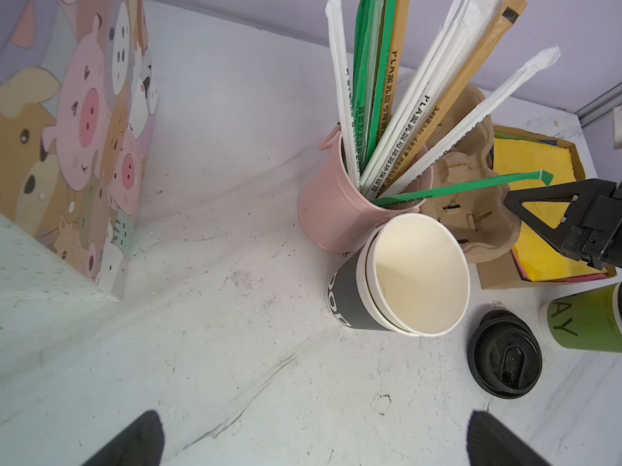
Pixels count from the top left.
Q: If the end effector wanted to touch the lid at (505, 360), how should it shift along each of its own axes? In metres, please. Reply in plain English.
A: Shift 0.221 metres to the right, 0.179 metres down and 0.208 metres forward.
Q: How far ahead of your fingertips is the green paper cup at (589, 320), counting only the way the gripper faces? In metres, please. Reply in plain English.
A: Still 0.240 metres.
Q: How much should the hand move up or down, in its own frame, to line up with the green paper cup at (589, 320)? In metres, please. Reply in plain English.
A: Move the gripper 0.148 metres down.
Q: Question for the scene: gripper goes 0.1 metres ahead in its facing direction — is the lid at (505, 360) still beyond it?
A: yes
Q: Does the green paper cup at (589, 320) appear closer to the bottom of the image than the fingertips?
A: No.
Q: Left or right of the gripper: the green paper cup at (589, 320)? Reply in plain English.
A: The answer is right.
